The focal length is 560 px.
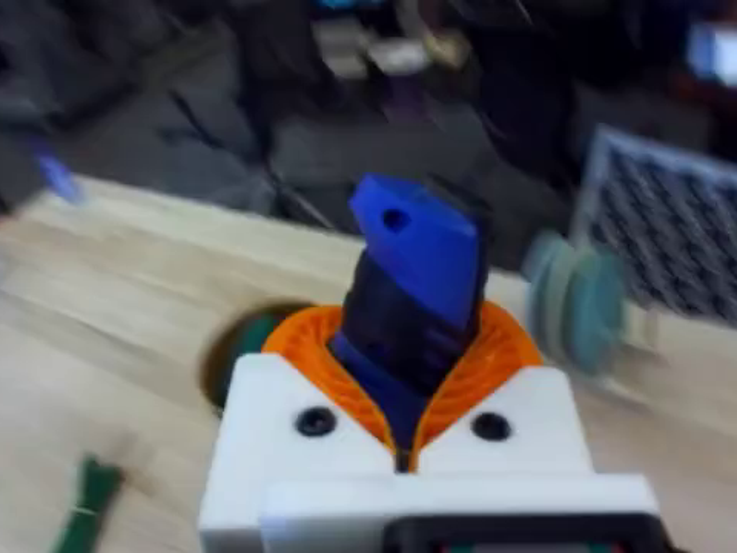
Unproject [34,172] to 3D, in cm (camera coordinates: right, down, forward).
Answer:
(-181.4, -56.6, 311.8)

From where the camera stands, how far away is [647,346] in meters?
0.558

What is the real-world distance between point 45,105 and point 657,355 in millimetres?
4024

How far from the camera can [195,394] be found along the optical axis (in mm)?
612

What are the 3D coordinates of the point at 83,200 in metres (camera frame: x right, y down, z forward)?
(-0.484, -0.130, 0.974)

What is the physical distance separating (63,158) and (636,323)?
3.360m

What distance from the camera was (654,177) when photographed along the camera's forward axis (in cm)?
143.7

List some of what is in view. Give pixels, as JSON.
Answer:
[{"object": "blue screwdriver", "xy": [415, 261]}]

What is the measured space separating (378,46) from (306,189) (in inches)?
45.16

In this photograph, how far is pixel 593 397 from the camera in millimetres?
533

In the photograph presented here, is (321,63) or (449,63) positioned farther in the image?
(449,63)

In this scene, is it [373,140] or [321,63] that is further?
[373,140]

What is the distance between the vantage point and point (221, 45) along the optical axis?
14.367ft

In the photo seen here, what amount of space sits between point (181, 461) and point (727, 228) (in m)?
1.340

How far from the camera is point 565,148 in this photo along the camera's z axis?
1.609 m

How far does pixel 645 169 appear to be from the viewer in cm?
145.2

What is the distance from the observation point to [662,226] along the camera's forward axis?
57.17 inches
